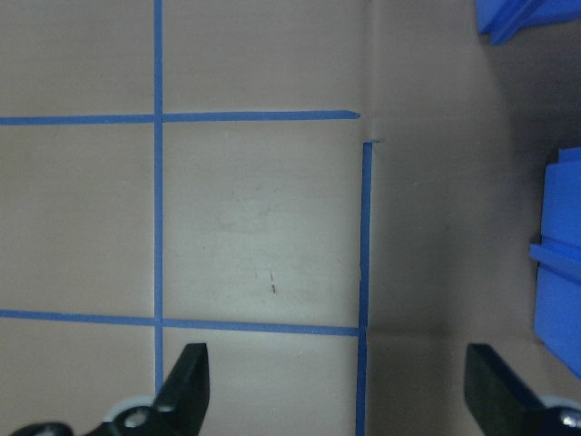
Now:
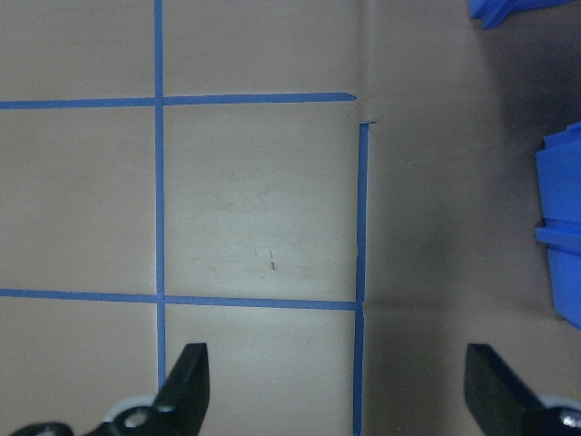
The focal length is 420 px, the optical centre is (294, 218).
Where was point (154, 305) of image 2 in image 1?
[152, 328]
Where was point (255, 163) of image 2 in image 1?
[256, 182]
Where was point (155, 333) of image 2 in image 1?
[152, 357]
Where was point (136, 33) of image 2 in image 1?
[136, 50]
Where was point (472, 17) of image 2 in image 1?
[480, 33]
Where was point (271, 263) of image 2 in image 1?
[272, 286]
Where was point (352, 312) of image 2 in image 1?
[355, 338]
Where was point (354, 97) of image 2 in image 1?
[358, 115]
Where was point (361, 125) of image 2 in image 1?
[365, 145]
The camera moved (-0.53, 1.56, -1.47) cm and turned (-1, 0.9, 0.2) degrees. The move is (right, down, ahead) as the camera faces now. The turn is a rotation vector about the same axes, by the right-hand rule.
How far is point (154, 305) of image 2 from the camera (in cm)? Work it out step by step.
Match in image 1: (152, 328)
Lens distortion: small
Corrected for the turn = (152, 328) rotated by (1, -0.9, -0.2) degrees = (146, 321)
Disparity in y = 321 - 305 = 16 px
Pixels from centre = 321 - 218 = 103 px
Depth = (focal length * move down - pixels from centre * move ahead) / disparity = (420 * 1.56 - 103 * (-1.47)) / 16 = (655.2 - (-151.41)) / 16 = 806.61 / 16 = 50.4 cm
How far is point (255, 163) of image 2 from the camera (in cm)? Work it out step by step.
Match in image 1: (256, 182)
Lens distortion: small
Corrected for the turn = (256, 182) rotated by (1, -0.9, -0.2) degrees = (249, 175)
Disparity in y = 175 - 163 = 12 px
Pixels from centre = 175 - 218 = -43 px
Depth = (focal length * move down - pixels from centre * move ahead) / disparity = (420 * 1.56 - (-43) * (-1.47)) / 12 = (655.2 - 63.21) / 12 = 591.99 / 12 = 49.3 cm
